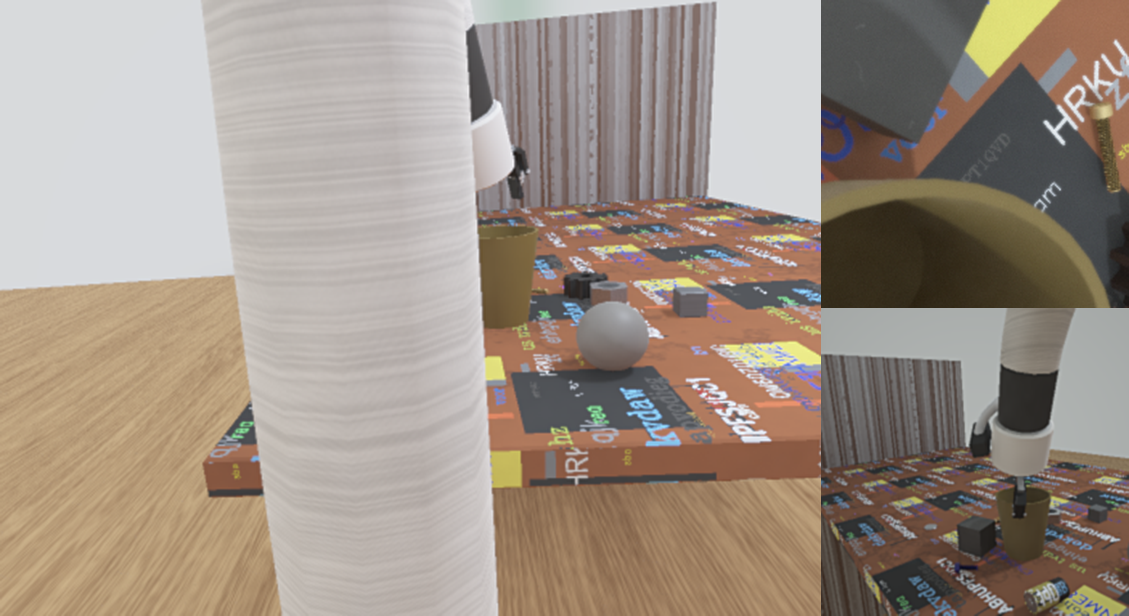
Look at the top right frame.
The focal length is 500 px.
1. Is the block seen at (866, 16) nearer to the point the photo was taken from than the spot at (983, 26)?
Yes
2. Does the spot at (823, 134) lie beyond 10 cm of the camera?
Yes
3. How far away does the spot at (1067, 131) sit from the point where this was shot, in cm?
Estimated at 20.9 cm.
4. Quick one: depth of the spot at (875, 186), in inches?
I'd say 3.3 in.
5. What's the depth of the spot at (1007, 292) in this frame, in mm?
It's 136 mm away.
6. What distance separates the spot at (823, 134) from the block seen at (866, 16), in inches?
About 2.2 in apart.
